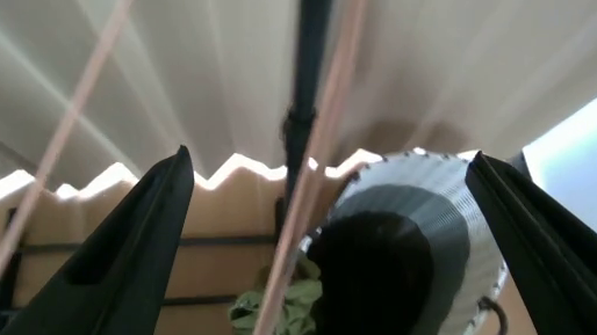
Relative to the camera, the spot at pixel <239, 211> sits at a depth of 103cm.
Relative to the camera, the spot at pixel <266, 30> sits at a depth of 65cm.
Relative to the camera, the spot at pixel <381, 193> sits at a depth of 86cm.
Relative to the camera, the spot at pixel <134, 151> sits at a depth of 94cm.
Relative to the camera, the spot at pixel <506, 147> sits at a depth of 113cm.
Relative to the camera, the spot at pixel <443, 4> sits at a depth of 62cm.
